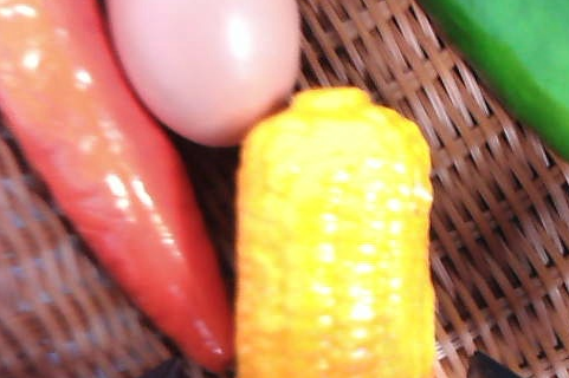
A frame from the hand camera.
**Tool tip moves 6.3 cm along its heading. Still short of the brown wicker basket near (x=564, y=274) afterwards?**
no

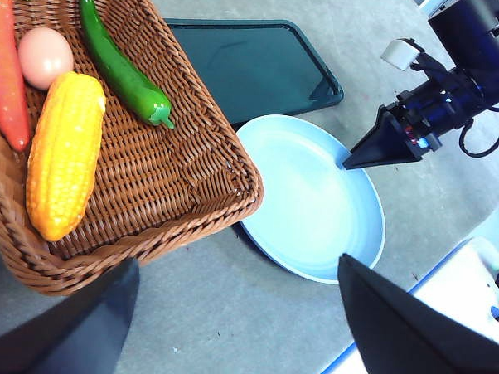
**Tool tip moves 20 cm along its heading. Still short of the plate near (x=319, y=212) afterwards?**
yes

